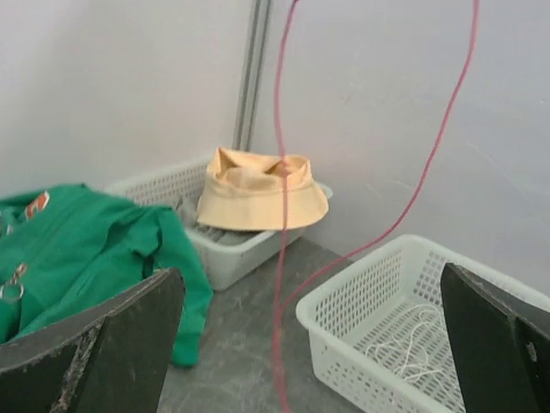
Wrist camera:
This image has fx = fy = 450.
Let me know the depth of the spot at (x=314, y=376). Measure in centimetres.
around 57.1cm
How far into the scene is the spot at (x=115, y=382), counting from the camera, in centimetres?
around 10.2cm
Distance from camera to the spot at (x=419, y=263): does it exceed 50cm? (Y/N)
Y
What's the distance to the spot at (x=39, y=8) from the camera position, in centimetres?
around 58.9cm
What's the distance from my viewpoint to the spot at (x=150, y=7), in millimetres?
around 707mm
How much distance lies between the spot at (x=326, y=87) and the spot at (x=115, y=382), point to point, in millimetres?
around 804mm
